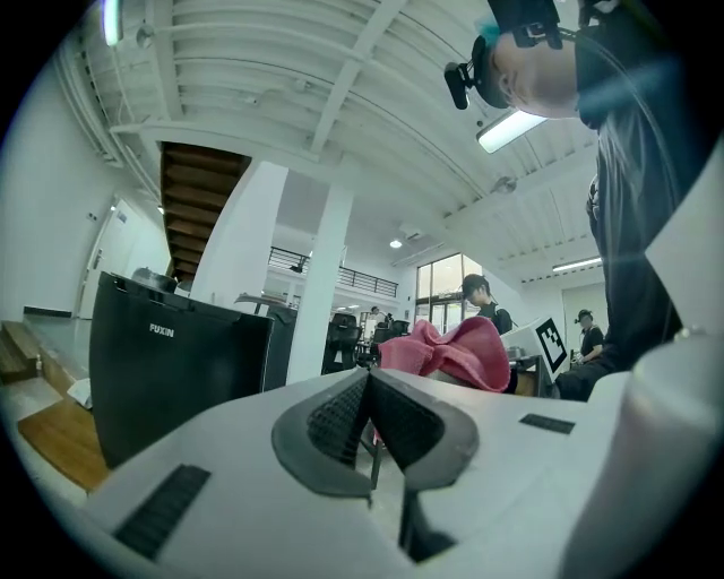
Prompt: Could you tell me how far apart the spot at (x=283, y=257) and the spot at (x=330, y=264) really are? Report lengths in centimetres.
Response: roughly 609.0 centimetres

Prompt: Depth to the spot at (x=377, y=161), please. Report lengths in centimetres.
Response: roughly 164.1 centimetres

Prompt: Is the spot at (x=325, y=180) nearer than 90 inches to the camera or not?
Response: yes

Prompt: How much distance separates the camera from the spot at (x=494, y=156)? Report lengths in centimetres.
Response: roughly 122.2 centimetres

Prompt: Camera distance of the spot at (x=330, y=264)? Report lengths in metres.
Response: roughly 1.343 metres

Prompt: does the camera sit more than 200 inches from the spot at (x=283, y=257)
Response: yes

